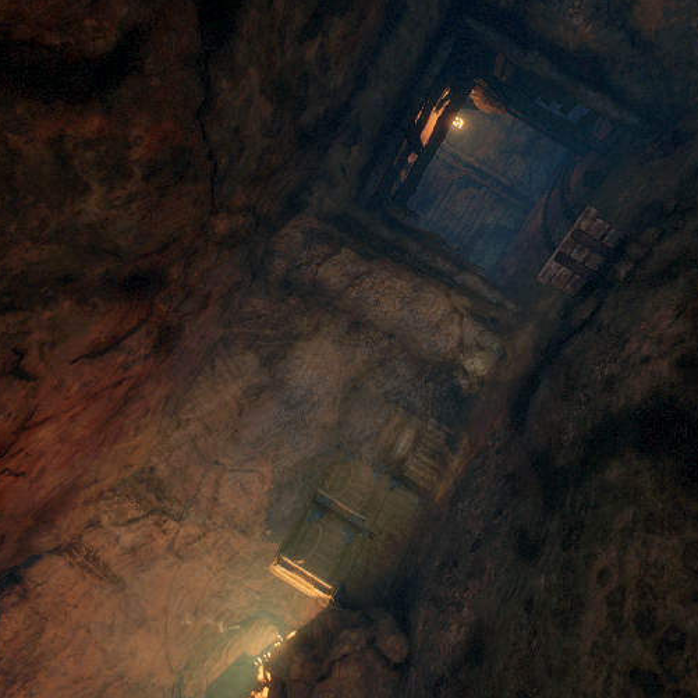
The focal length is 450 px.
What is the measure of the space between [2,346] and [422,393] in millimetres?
8148

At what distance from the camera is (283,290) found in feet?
31.2

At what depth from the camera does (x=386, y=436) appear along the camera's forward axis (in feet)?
28.3

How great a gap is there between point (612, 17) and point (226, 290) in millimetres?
7941

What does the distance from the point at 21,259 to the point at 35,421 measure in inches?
81.2

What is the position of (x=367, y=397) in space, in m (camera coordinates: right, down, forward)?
(0.47, 1.17, 10.95)

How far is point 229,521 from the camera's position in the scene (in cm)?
1001

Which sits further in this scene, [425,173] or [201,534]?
[425,173]

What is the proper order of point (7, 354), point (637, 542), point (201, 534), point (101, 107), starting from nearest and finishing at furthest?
point (637, 542) < point (101, 107) < point (7, 354) < point (201, 534)

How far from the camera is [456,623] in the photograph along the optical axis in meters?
4.68

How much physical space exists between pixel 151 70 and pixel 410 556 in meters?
7.21

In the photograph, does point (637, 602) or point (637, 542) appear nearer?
point (637, 602)

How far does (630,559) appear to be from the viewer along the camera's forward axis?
115 inches

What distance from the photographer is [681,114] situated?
22.1ft

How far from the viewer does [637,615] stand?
2.70 meters

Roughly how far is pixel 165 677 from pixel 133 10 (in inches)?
397

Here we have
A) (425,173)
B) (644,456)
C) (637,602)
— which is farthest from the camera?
(425,173)

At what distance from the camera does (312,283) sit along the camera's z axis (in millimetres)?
9525

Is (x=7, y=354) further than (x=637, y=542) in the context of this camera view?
Yes

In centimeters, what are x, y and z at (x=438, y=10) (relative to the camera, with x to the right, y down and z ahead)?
(162, -612, 773)

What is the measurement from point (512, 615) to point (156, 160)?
5.05 metres

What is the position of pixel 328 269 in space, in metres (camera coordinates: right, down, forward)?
(-0.40, -1.65, 9.14)

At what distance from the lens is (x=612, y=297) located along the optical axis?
5.18m
